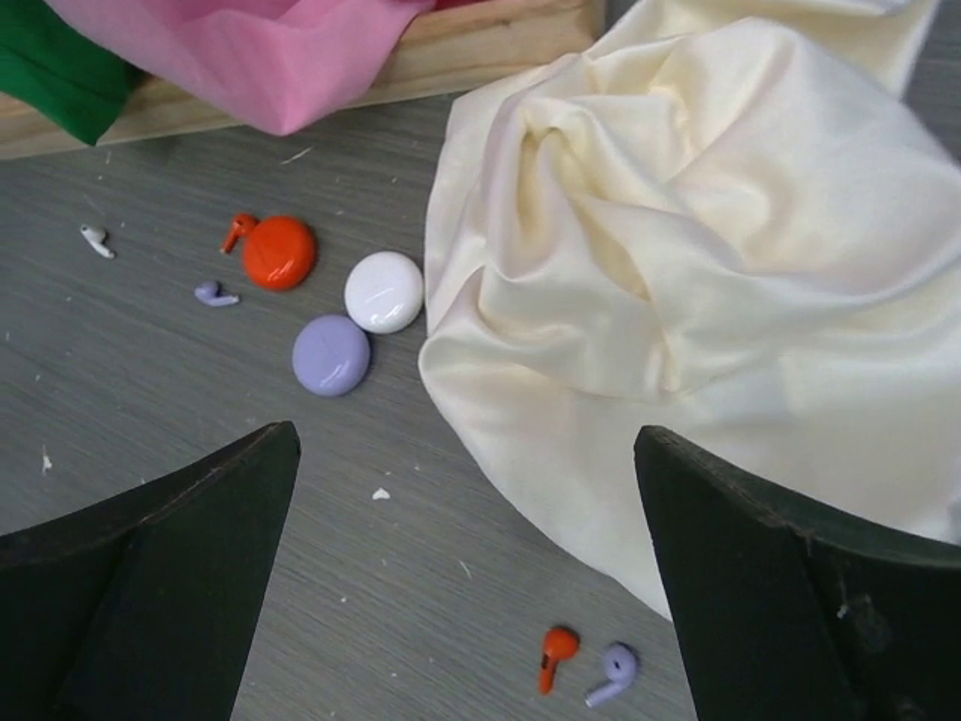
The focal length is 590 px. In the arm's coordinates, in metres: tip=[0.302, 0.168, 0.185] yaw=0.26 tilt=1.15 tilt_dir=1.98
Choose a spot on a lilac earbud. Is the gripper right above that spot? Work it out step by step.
Lilac earbud: pixel (619, 657)
Where the gripper would land: (558, 474)
Gap right in the image ≈ 0.018 m
Gap up in the image ≈ -0.083 m
Image right, in the arm's axes = (cos(yaw), sin(yaw)) = (cos(0.26), sin(0.26)) = (0.966, 0.257)
Image up, in the arm's axes = (-sin(yaw), cos(yaw)) = (-0.257, 0.966)
Move = gap right × image right + gap up × image up = 0.018 × (0.966, 0.257) + (-0.083) × (-0.257, 0.966) = (0.039, -0.076) m
Target = tip + move = (0.302, 0.168) + (0.039, -0.076) = (0.341, 0.092) m
Length of the move = √(0.039² + (-0.076)²) = 0.085 m
Lined up (within 0.02 m)? 0.085 ≥ 0.02, so no
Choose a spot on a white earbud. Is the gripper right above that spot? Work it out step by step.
White earbud: pixel (95, 233)
Where the gripper would land: (558, 474)
Gap right in the image ≈ -0.355 m
Gap up in the image ≈ 0.194 m
Image right, in the arm's axes = (cos(yaw), sin(yaw)) = (cos(0.26), sin(0.26)) = (0.966, 0.257)
Image up, in the arm's axes = (-sin(yaw), cos(yaw)) = (-0.257, 0.966)
Move = gap right × image right + gap up × image up = -0.355 × (0.966, 0.257) + 0.194 × (-0.257, 0.966) = (-0.393, 0.096) m
Target = tip + move = (0.302, 0.168) + (-0.393, 0.096) = (-0.091, 0.264) m
Length of the move = √((-0.393)² + 0.096²) = 0.405 m
Lined up (within 0.02 m)? 0.405 ≥ 0.02, so no
